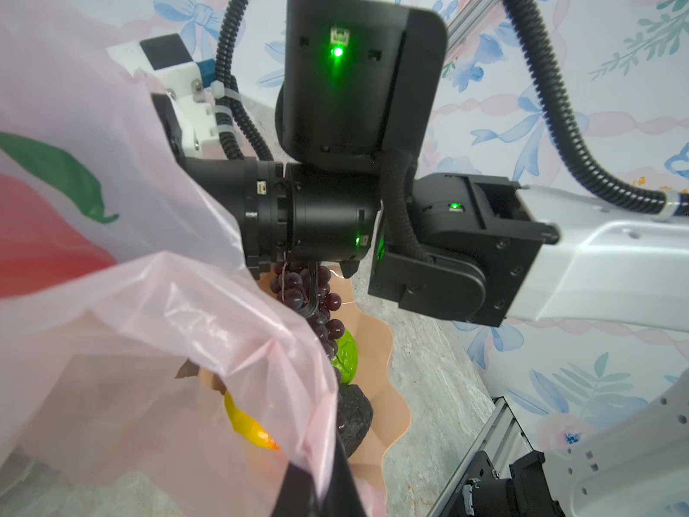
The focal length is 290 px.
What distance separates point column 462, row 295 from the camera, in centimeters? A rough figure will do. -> 14 cm or so.
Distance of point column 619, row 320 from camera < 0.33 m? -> Yes.
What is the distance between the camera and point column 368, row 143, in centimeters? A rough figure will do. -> Looks like 14 cm.
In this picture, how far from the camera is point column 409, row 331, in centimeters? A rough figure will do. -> About 55 cm.
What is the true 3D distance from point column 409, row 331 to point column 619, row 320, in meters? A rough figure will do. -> ~0.40 m
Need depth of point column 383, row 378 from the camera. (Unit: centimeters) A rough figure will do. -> Around 36 cm.
